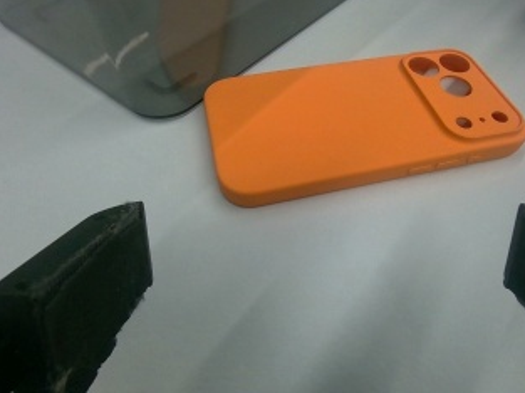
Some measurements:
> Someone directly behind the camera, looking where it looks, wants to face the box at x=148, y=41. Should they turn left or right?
left
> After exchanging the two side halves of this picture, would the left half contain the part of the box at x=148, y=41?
no
